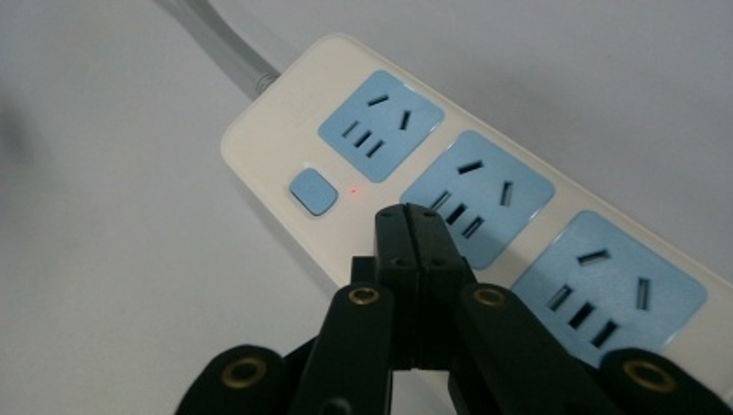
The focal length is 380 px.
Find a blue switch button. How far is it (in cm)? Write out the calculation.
Location: (313, 191)
Opposite edges: (302, 202), (326, 178)
Size in pixels = sqrt((326 - 302)^2 + (202 - 178)^2) = 34 px
Actual size ≈ 1.2 cm
Distance from the camera = focal length * actual size / size in pixels = 380 * 1.2 / 34 = 13.4 cm
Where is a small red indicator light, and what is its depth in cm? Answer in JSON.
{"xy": [355, 189], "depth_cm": 12.4}
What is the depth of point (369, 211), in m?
0.12
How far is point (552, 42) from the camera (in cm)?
15.5
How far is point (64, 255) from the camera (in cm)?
19.1
